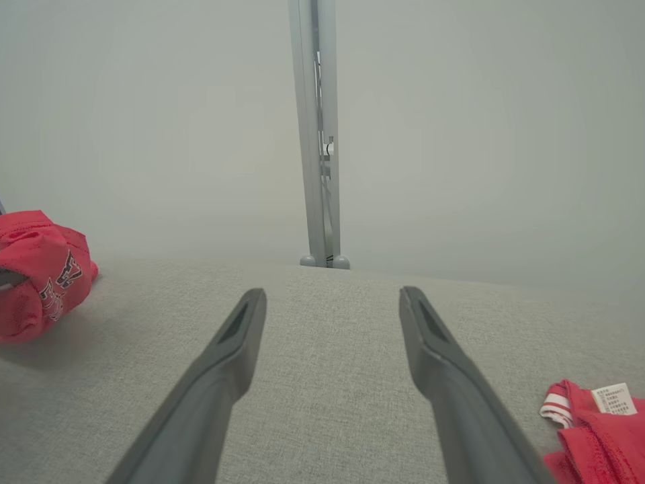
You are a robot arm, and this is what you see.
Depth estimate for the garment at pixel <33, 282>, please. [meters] Looks like 0.243 m.
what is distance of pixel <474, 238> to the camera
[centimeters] 66.3 cm.
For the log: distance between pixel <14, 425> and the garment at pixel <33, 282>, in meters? ~0.113 m
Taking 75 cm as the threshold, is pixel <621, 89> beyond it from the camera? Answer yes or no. no
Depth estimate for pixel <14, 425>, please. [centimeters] 23.9 cm.
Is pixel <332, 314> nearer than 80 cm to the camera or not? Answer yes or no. yes
